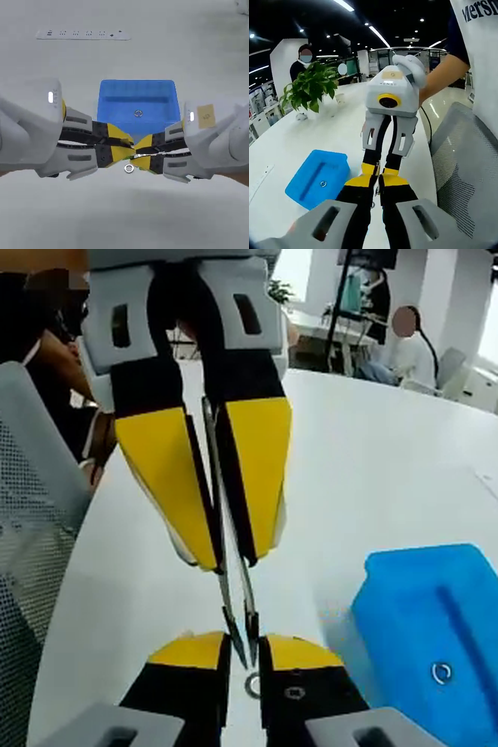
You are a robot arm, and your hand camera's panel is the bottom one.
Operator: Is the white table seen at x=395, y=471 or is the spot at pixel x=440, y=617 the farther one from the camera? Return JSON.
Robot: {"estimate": "white table seen at x=395, y=471"}
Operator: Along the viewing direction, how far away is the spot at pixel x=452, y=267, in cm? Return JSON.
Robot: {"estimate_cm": 255.8}
